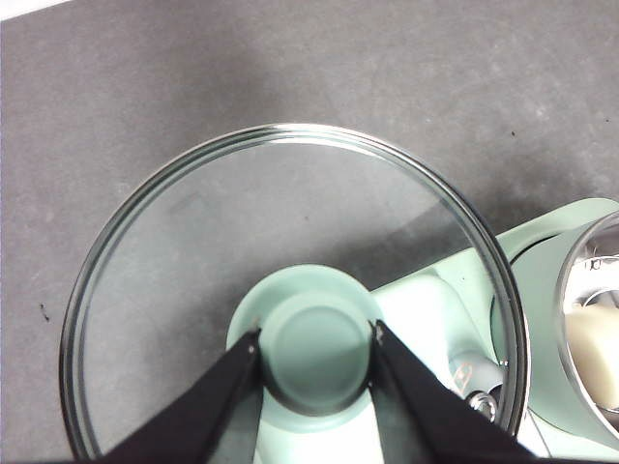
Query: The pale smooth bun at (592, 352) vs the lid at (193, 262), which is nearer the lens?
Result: It looks like the pale smooth bun is nearer.
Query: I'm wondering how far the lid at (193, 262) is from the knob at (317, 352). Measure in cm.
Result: About 30.0 centimetres, straight-line.
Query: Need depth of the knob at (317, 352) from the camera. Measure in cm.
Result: 10.7 centimetres.
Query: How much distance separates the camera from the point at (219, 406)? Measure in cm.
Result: I'd say 8.1 centimetres.
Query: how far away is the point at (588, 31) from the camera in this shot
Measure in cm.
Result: Roughly 47.5 centimetres from the viewpoint.
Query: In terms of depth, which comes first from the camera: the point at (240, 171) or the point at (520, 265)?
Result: It's the point at (520, 265).
